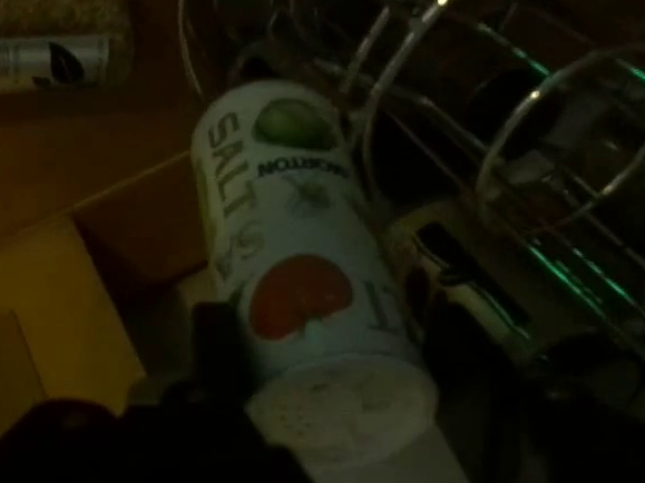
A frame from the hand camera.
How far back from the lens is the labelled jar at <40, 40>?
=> Depth: 30.8 cm.
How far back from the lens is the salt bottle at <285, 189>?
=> Depth: 17.8 cm.
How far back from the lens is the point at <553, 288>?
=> Depth: 28.6 cm.
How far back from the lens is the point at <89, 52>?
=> Depth: 32.1 cm.
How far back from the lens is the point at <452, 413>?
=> Depth: 15.7 cm.
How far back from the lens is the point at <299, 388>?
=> Depth: 15.5 cm.
